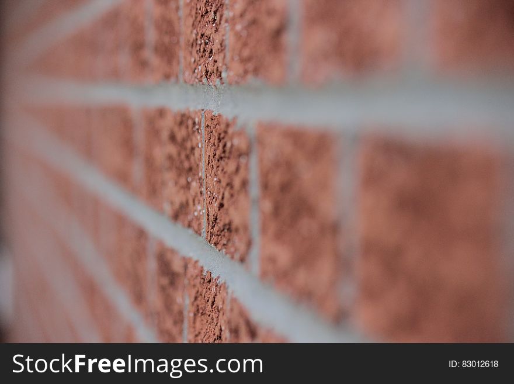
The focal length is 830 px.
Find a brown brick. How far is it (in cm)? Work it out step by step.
Location: (430, 243)
Endpoints: (421, 145), (438, 339)
Span in pixels = sqrt((438 - 421)**2 + (339 - 145)**2) = 195 px
Real span ~ 5.7 cm
Distance = focal length * real span / span in pixels = 830 * 5.7 / 195 = 24.3 cm
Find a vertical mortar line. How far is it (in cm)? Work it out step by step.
Location: (349, 218)
Endpoints: (349, 135), (349, 316)
Span in pixels = 316 - 135 = 181 px
Real span ~ 5.8 cm
Distance = focal length * real span / span in pixels = 830 * 5.8 / 181 = 26.6 cm
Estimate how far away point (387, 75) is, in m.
0.250
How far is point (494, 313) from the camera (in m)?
0.231
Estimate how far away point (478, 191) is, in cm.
23.1
